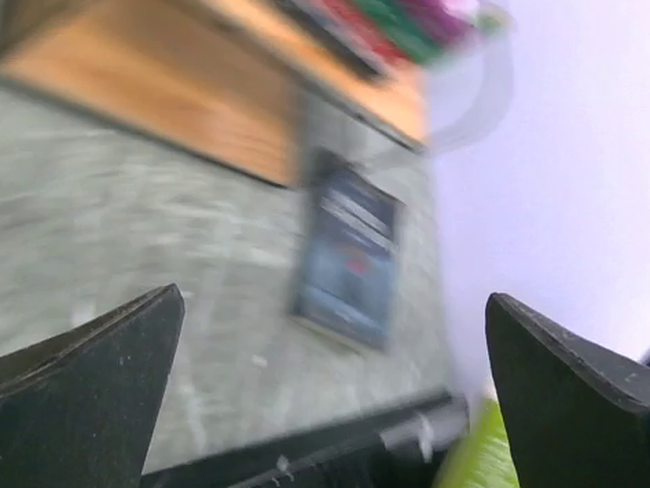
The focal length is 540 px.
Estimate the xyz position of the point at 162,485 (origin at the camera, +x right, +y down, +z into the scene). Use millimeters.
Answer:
(-123, 185, 417)

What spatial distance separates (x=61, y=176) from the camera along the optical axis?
0.385 metres

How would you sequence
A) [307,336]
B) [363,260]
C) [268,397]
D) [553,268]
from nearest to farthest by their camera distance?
[268,397] → [307,336] → [363,260] → [553,268]

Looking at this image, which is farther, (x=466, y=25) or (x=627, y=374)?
(x=466, y=25)

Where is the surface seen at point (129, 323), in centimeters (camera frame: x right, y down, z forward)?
(-4.2, 1.7, 11.9)

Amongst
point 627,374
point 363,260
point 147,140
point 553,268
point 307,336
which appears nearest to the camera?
point 627,374

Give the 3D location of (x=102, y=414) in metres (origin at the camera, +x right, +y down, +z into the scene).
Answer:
(-0.043, 0.033, 0.107)

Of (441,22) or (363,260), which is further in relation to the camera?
(363,260)

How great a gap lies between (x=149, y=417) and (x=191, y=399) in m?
0.334

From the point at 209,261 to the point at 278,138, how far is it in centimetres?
15.9

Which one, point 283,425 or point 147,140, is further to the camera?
point 283,425

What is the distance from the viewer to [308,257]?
0.581m

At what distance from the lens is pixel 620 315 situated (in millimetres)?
744

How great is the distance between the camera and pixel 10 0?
36.4 cm

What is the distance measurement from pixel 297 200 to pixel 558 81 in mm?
507

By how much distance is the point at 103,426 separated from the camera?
108 millimetres

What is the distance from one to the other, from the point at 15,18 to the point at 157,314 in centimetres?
32.6

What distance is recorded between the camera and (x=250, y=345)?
1.672 feet

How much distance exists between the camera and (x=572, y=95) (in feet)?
2.668

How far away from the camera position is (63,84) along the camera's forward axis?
0.382 m

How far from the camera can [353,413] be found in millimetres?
624

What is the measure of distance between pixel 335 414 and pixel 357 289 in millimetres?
142

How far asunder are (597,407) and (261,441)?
0.462 m
